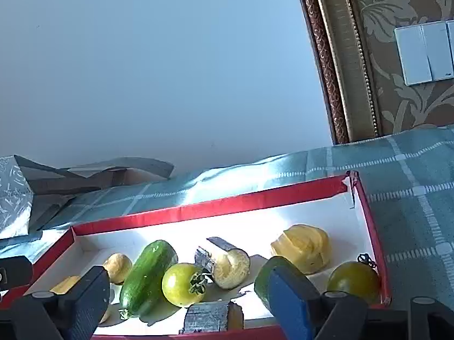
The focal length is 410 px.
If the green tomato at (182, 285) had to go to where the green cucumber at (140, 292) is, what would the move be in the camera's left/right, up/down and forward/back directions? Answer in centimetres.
3.3 left; 1.0 down; 1.6 forward

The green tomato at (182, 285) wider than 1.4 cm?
Yes

